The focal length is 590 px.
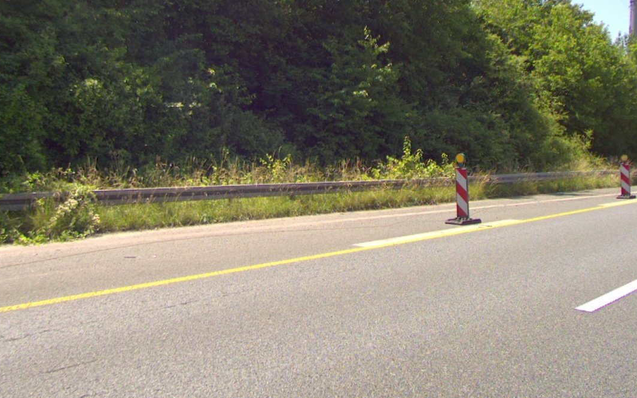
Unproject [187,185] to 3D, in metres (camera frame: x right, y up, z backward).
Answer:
(-3.23, 0.31, -14.36)

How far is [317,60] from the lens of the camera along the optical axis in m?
23.8

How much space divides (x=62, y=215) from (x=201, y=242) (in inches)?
107

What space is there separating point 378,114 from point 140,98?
10.9 m

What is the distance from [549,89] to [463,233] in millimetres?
25156

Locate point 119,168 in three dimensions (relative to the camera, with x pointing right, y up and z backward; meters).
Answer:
(-4.63, 0.68, -13.38)

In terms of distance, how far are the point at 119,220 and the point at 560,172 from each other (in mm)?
20289

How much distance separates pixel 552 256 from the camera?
9.10 metres

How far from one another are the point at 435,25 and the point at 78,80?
20.2 m

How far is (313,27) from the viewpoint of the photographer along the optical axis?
2441 centimetres

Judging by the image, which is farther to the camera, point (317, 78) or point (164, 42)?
point (317, 78)

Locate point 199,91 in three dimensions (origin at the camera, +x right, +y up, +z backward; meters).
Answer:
(-3.57, 3.09, -17.32)

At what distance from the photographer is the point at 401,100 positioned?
22622 millimetres

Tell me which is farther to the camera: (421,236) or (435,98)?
(435,98)

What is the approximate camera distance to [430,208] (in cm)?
1687

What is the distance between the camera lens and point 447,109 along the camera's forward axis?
28687mm

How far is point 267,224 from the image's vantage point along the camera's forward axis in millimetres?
12399

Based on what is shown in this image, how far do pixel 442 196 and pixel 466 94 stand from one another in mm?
12563

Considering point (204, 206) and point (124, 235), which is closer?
point (124, 235)

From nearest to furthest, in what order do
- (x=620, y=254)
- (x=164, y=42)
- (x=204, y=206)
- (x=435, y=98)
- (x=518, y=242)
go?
(x=620, y=254), (x=518, y=242), (x=204, y=206), (x=164, y=42), (x=435, y=98)

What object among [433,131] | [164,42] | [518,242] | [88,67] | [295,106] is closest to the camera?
[518,242]

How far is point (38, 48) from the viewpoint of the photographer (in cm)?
1379

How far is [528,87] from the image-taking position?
102 ft
